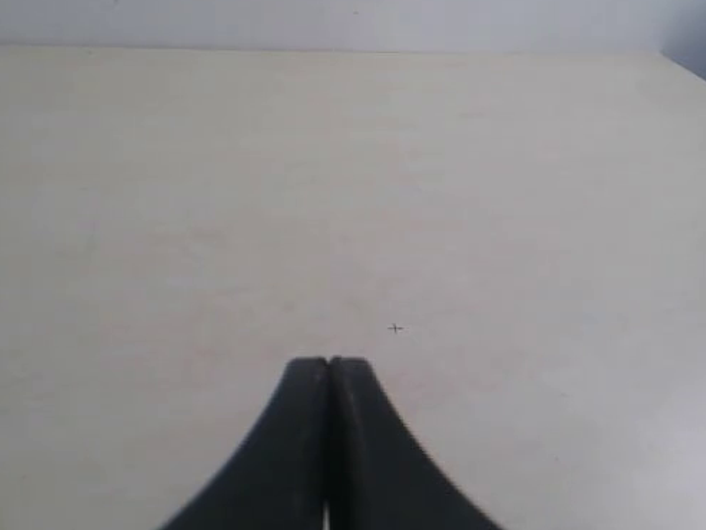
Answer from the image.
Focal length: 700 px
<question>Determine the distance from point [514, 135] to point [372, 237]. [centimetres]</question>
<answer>About 27.2 cm.</answer>
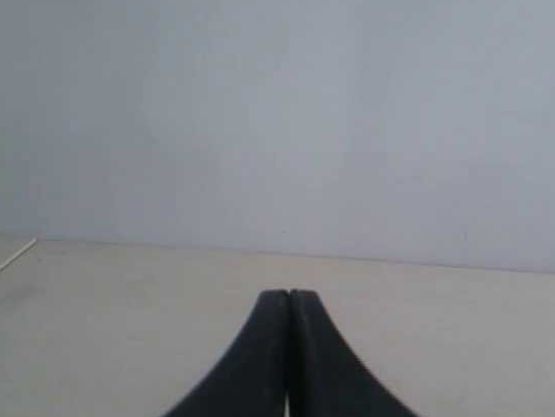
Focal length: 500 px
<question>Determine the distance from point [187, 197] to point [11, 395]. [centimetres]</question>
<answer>About 32.3 cm.</answer>
